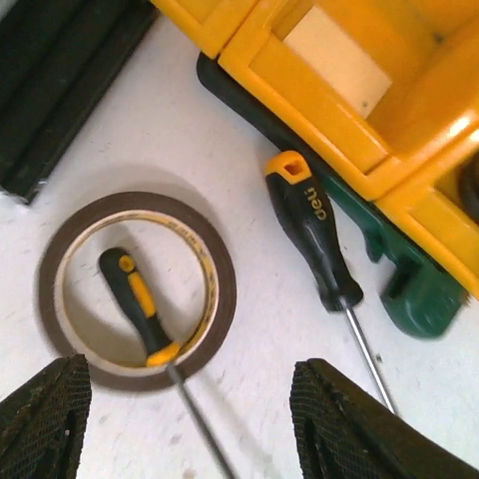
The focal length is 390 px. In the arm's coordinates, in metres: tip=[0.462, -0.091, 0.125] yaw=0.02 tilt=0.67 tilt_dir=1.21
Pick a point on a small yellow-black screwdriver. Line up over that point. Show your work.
Small yellow-black screwdriver: pixel (135, 304)
Going straight down, the gripper lands at: (139, 346)
Gap right in the picture ≈ -0.003 m
Gap up in the picture ≈ 0.020 m
Picture right, in the arm's axes = (cos(yaw), sin(yaw)) = (cos(0.02), sin(0.02)) = (1.000, 0.020)
Picture up, in the arm's axes = (-sin(yaw), cos(yaw)) = (-0.020, 1.000)
Move = gap right × picture right + gap up × picture up = -0.003 × (1.000, 0.020) + 0.020 × (-0.020, 1.000) = (-0.003, 0.020) m
New position = tip + move = (0.462, -0.091) + (-0.003, 0.020) = (0.459, -0.071) m
Distance to move = √((-0.003)² + 0.020²) = 0.02022 m
Already lined up (within 0.02 m)? 0.02022 ≥ 0.02, so no
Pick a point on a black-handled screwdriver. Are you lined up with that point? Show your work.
Black-handled screwdriver: pixel (314, 235)
Going straight down, the gripper lands at: (139, 346)
Gap right in the picture ≈ 0.093 m
Gap up in the picture ≈ 0.058 m
Picture right, in the arm's axes = (cos(yaw), sin(yaw)) = (cos(0.02), sin(0.02)) = (1.000, 0.020)
Picture up, in the arm's axes = (-sin(yaw), cos(yaw)) = (-0.020, 1.000)
Move = gap right × picture right + gap up × picture up = 0.093 × (1.000, 0.020) + 0.058 × (-0.020, 1.000) = (0.092, 0.060) m
New position = tip + move = (0.462, -0.091) + (0.092, 0.060) = (0.554, -0.031) m
Distance to move = √(0.092² + 0.060²) = 0.110 m
Lined up (within 0.02 m)? 0.110 ≥ 0.02, so no
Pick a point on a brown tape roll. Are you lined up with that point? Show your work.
Brown tape roll: pixel (222, 299)
Going straight down, the gripper lands at: (139, 346)
Gap right in the picture ≈ 0.041 m
Gap up in the picture ≈ 0.023 m
Picture right, in the arm's axes = (cos(yaw), sin(yaw)) = (cos(0.02), sin(0.02)) = (1.000, 0.020)
Picture up, in the arm's axes = (-sin(yaw), cos(yaw)) = (-0.020, 1.000)
Move = gap right × picture right + gap up × picture up = 0.041 × (1.000, 0.020) + 0.023 × (-0.020, 1.000) = (0.041, 0.024) m
New position = tip + move = (0.462, -0.091) + (0.041, 0.024) = (0.503, -0.067) m
Distance to move = √(0.041² + 0.024²) = 0.048 m
Lined up (within 0.02 m)? 0.048 ≥ 0.02, so no
